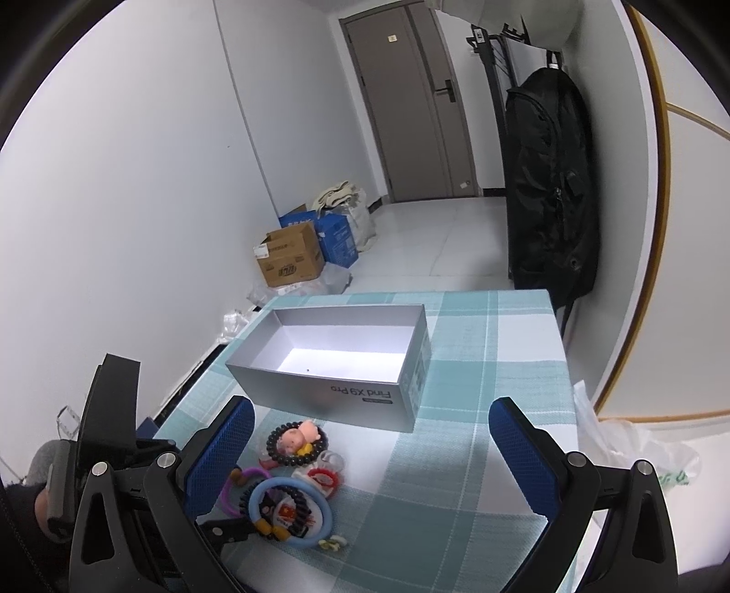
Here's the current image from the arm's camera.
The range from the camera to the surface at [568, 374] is 0.208 meters.
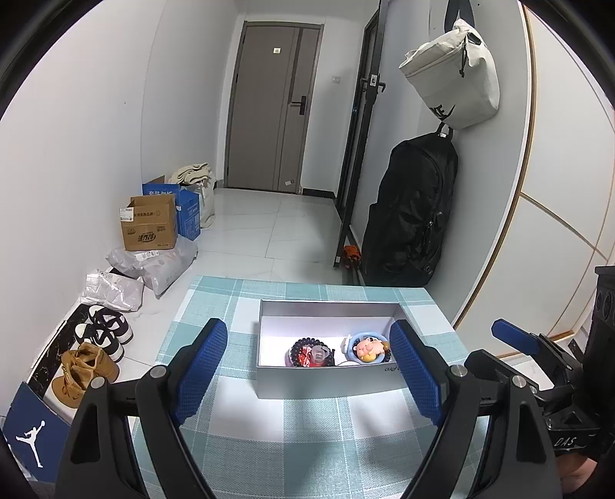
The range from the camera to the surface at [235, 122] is 2.095 meters.
